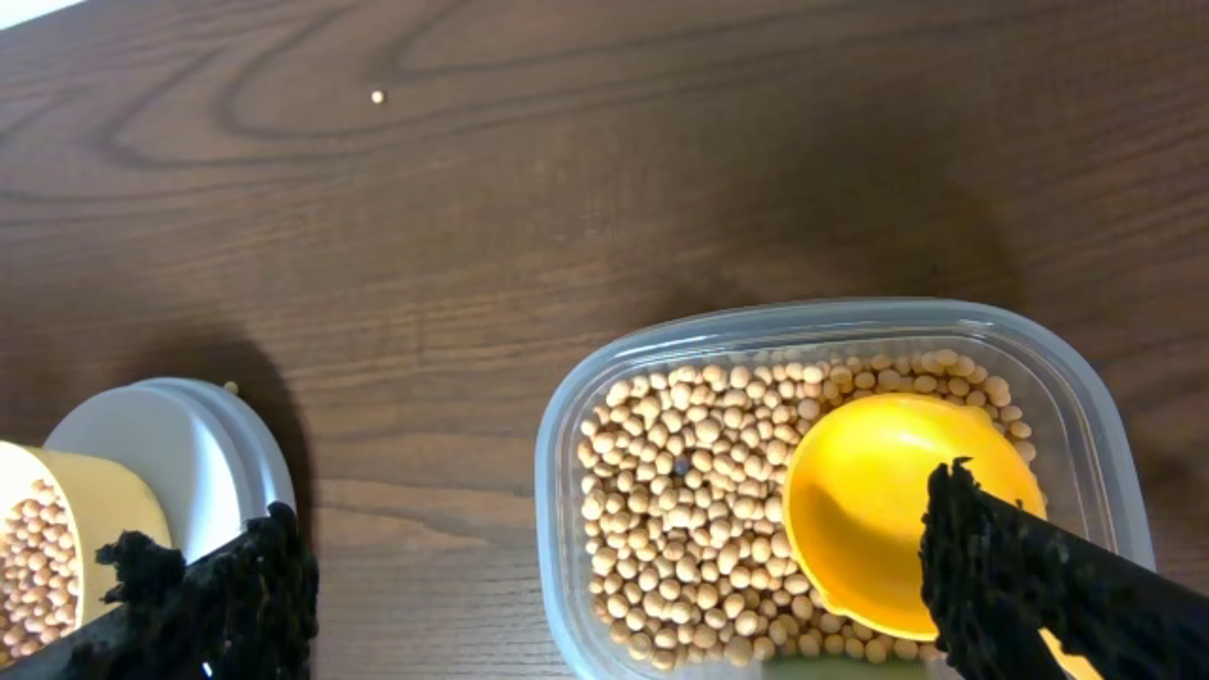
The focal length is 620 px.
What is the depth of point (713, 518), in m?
0.197
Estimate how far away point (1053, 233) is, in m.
0.228
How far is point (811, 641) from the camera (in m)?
0.185
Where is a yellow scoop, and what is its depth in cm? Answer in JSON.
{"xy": [875, 446], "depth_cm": 18.0}
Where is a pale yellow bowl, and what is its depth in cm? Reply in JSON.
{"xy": [110, 499], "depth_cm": 24.5}
